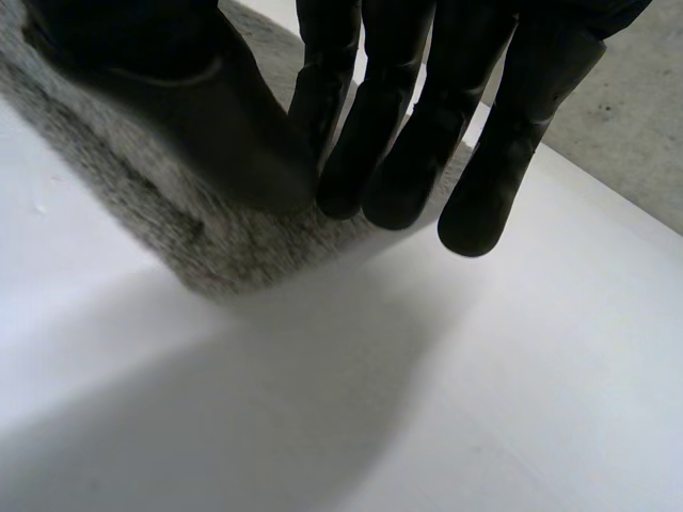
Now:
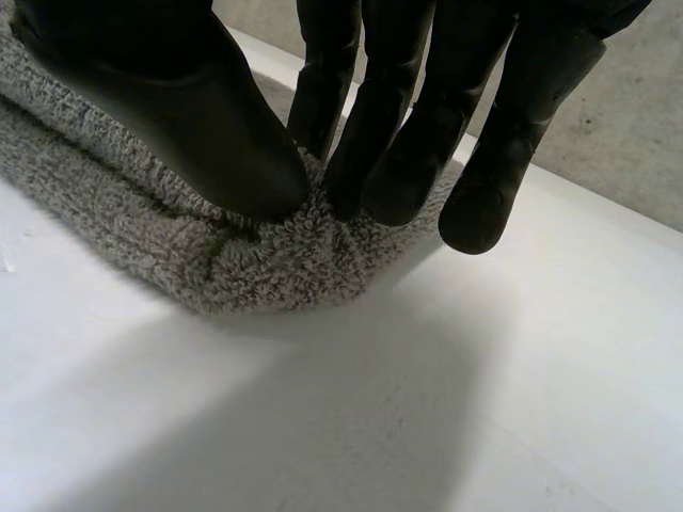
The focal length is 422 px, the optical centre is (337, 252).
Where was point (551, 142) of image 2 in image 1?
[565, 124]
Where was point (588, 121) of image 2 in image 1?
[608, 107]
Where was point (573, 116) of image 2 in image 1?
[592, 101]
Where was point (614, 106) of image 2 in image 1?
[636, 95]
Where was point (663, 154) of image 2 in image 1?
[675, 151]
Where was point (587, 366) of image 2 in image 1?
[534, 351]
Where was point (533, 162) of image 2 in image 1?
[545, 143]
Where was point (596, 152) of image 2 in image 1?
[609, 140]
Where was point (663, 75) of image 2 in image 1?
out of view
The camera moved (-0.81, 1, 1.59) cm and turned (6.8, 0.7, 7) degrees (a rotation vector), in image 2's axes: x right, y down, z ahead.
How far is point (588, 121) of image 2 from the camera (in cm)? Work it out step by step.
In image 1: (608, 107)
Lens distortion: small
With the camera's turn undone = (608, 107) rotated by (-6.8, -0.7, -7) degrees = (575, 132)
Shift in x = 575 − 588 = -13 px
Pixels from centre = 575 − 337 = 238 px
Depth = (focal length × move right − pixels from centre × move ahead) / shift = (422 × (-0.81) − 238 × 1.59) / (-13) = (-341.82 − 378.42) / (-13) = -720.24 / (-13) = 55.4 cm
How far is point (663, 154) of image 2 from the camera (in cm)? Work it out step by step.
In image 1: (675, 151)
Lens distortion: small
With the camera's turn undone = (675, 151) rotated by (-6.8, -0.7, -7) degrees = (647, 165)
Shift in x = 647 − 663 = -16 px
Pixels from centre = 647 − 337 = 310 px
Depth = (focal length × move right − pixels from centre × move ahead) / shift = (422 × (-0.81) − 310 × 1.59) / (-16) = (-341.82 − 492.9) / (-16) = -834.72 / (-16) = 52.2 cm
